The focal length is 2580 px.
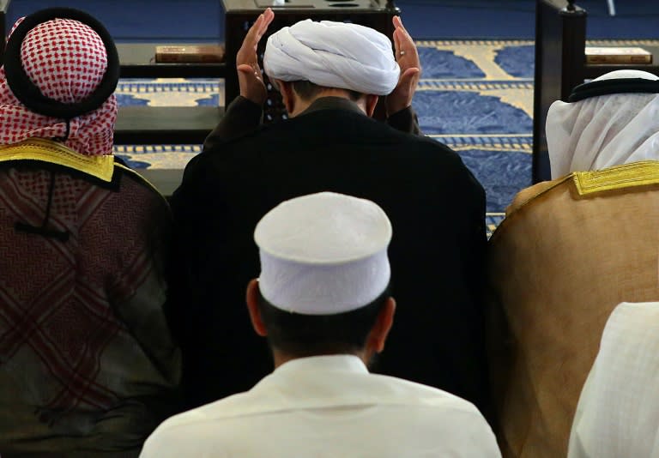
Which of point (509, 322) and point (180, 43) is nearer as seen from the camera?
point (509, 322)

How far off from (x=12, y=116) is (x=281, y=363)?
159 centimetres

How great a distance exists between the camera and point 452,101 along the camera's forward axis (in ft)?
42.5

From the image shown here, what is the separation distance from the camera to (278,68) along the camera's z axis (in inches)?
202

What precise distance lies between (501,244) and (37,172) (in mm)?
1029

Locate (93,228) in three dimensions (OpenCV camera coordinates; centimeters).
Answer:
(-42, 0, 456)

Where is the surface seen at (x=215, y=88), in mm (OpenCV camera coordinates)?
(-592, -731, 13437)

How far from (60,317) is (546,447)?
93 centimetres

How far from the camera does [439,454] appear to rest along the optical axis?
9.52 ft

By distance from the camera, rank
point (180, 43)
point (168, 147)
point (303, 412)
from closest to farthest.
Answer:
point (303, 412) < point (168, 147) < point (180, 43)

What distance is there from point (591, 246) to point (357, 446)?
1.91 meters

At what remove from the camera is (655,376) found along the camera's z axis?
135 inches

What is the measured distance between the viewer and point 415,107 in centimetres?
1279

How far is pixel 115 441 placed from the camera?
4574 millimetres

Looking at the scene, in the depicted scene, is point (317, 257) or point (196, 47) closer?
point (317, 257)

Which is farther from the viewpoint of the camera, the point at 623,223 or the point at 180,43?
the point at 180,43

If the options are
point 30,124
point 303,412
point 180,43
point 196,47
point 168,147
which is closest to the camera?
point 303,412

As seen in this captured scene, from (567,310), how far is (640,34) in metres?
11.6

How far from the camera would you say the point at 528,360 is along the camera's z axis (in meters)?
4.85

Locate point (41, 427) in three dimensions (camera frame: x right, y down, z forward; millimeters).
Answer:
(-507, 350, 4539)

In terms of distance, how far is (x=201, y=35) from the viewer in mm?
15969

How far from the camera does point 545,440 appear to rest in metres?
4.73

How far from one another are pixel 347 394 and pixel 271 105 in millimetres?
4879
